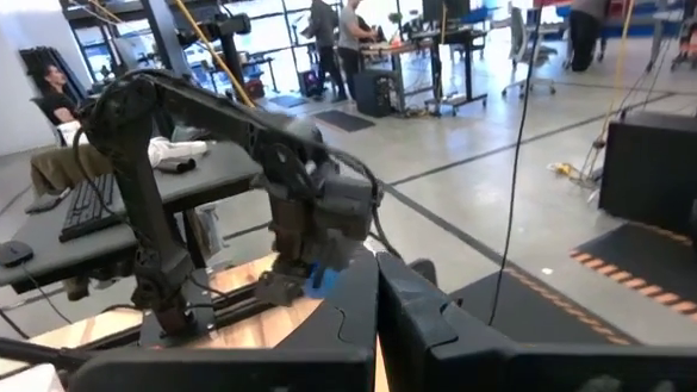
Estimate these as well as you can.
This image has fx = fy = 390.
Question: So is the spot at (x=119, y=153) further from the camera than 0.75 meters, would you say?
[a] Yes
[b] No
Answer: b

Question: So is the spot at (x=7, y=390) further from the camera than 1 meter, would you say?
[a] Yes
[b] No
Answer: b

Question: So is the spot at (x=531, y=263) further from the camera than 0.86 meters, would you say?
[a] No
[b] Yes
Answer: b

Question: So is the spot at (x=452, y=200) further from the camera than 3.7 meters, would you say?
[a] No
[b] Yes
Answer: a

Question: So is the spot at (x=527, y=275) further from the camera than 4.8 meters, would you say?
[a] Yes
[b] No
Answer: b

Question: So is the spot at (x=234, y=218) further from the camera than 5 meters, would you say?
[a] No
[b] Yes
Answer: a

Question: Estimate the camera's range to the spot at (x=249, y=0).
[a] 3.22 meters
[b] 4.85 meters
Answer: b

